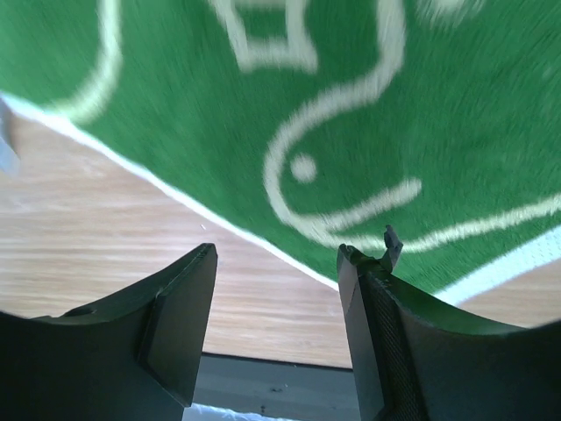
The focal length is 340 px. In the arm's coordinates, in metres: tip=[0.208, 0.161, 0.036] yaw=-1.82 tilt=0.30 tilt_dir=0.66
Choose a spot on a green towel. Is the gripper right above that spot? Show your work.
Green towel: pixel (318, 122)
Where the gripper would land: (290, 210)
Offset right in the picture ≈ 0.011 m
Offset up in the picture ≈ 0.049 m
Picture right, in the arm's axes = (cos(yaw), sin(yaw)) = (cos(-1.82), sin(-1.82)) = (-0.247, -0.969)
Picture up, in the arm's axes = (-sin(yaw), cos(yaw)) = (0.969, -0.247)
Move = offset right × picture right + offset up × picture up = 0.011 × (-0.247, -0.969) + 0.049 × (0.969, -0.247) = (0.045, -0.023) m
Goal = tip + move = (0.208, 0.161) + (0.045, -0.023) = (0.253, 0.138) m
Distance to move = √(0.045² + (-0.023)²) = 0.051 m
Lined up (within 0.02 m)? 0.051 ≥ 0.02, so no
